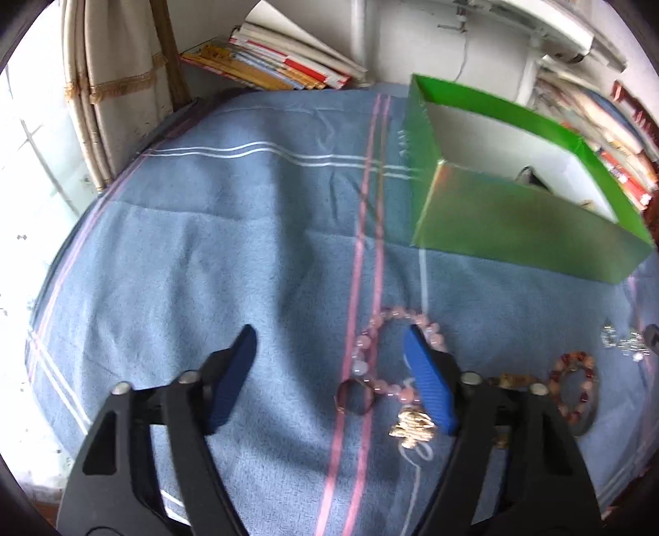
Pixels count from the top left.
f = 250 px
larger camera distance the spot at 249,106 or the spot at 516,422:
the spot at 249,106
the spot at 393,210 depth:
193 mm
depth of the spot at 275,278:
160 mm
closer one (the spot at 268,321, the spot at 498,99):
the spot at 268,321
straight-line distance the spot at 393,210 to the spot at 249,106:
298 mm
